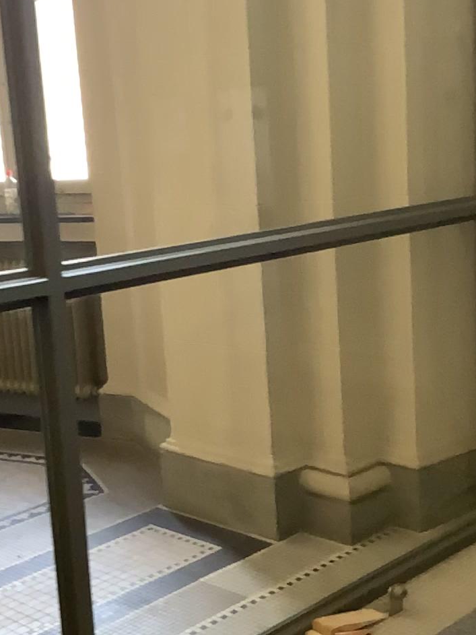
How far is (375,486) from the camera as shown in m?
3.78

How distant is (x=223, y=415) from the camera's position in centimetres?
394

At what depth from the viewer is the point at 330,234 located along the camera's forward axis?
9.83 feet

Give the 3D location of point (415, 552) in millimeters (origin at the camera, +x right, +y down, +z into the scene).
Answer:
(591, 780, 3561)

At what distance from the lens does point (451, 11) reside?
12.0ft

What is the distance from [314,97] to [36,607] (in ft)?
6.18

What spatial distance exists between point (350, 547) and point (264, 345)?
2.47ft

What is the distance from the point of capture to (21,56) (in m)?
2.19

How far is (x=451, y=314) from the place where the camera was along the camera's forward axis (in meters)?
3.90

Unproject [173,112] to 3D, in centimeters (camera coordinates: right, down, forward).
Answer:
(-23, -74, 390)

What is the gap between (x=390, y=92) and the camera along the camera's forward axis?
3639 millimetres

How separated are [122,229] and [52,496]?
2.57 meters

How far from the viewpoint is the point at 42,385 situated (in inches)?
94.6

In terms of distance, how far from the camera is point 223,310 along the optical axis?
3840 millimetres

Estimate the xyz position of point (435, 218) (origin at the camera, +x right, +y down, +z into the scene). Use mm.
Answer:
(631, -314, 3439)
